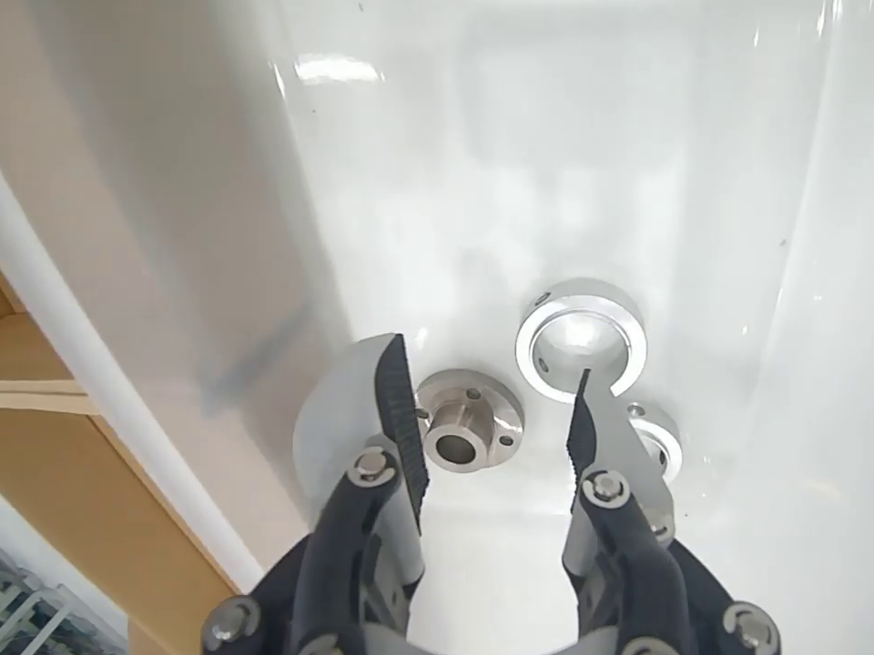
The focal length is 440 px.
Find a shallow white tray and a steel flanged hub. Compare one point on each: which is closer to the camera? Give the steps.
Shallow white tray: at (561, 124), depth ~ 13.5 cm
Steel flanged hub: at (467, 433), depth ~ 18.7 cm
Compare the depths: 13.5 < 18.7
Closer: shallow white tray
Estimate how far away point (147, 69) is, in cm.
10.6
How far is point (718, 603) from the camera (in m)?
0.076
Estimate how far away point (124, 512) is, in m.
0.304
